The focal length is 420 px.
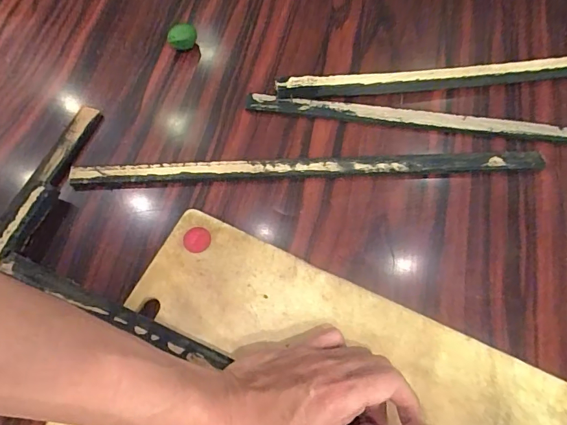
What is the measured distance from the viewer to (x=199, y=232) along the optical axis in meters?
0.380

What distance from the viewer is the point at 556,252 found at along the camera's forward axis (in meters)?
0.388

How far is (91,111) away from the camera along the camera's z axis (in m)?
0.444

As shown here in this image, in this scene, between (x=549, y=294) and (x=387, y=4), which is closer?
(x=549, y=294)

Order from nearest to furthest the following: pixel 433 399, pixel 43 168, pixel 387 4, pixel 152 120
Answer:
pixel 433 399, pixel 43 168, pixel 152 120, pixel 387 4

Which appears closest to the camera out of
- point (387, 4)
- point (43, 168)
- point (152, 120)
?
point (43, 168)

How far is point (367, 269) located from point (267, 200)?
0.113 m

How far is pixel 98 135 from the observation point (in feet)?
1.428

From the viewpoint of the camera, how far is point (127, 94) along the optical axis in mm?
463

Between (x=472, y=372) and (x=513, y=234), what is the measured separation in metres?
0.140

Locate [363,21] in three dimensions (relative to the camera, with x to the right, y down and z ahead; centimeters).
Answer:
(9.4, -22.5, 49.6)

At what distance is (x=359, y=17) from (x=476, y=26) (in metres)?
0.139

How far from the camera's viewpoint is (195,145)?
1.418ft

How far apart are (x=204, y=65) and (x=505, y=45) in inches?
13.75

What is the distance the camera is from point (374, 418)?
11.76 inches

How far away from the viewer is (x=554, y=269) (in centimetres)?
38.0

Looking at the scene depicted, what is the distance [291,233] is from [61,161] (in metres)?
0.235

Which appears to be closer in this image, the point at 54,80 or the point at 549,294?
the point at 549,294

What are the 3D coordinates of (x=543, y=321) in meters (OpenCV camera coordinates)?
(0.218, 0.092, 0.355)

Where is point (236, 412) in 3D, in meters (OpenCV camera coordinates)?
(-0.029, 0.123, 0.261)

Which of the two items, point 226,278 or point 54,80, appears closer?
point 226,278

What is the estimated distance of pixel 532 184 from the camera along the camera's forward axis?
1.346 ft
